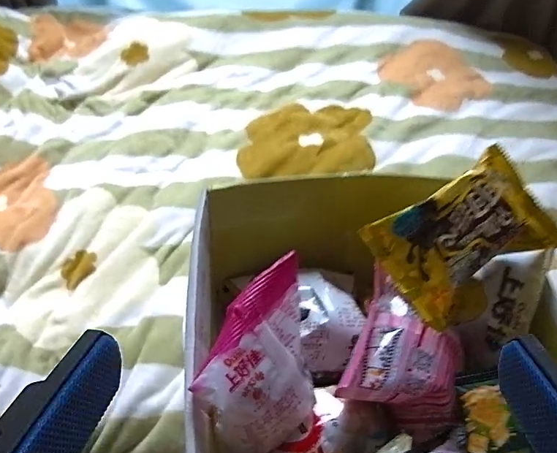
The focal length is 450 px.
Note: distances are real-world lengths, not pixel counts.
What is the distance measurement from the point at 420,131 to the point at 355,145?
0.544ft

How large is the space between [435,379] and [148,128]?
77.8 centimetres

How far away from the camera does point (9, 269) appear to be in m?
0.64

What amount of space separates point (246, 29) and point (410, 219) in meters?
0.96

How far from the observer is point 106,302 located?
2.040ft

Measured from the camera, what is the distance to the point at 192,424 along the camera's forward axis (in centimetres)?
22.8

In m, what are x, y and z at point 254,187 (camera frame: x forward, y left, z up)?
(0.346, 0.018, 0.030)

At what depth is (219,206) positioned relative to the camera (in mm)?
345

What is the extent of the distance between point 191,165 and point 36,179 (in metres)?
0.30

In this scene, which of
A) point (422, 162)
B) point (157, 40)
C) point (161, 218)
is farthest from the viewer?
point (157, 40)

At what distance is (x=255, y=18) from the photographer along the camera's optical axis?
1.13 metres

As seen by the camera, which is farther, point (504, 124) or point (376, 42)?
point (376, 42)

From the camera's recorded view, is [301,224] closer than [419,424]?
No

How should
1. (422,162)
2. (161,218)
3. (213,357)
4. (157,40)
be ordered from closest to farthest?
(213,357), (161,218), (422,162), (157,40)

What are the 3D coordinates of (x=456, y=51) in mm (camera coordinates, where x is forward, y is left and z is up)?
(1138, -499, 496)

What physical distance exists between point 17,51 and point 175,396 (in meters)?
0.92

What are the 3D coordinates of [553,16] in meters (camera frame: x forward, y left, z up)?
(1.254, -0.966, 0.745)

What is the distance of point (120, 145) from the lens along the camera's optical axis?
850 millimetres

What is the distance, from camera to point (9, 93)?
851 mm

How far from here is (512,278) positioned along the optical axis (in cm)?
28.8

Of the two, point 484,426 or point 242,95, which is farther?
point 242,95

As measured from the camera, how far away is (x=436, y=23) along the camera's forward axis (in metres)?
1.23

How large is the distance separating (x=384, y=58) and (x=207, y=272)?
0.94 meters
